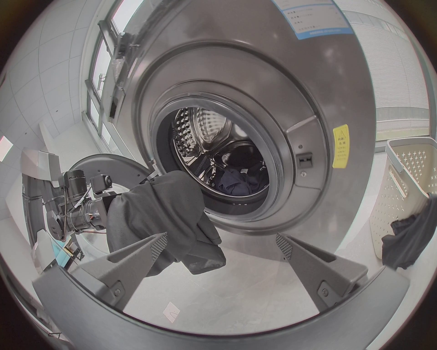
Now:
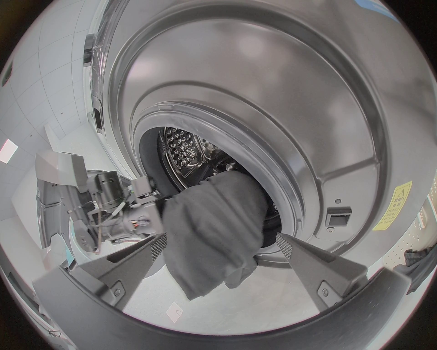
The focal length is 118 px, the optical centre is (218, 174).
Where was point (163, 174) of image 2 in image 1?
[171, 158]
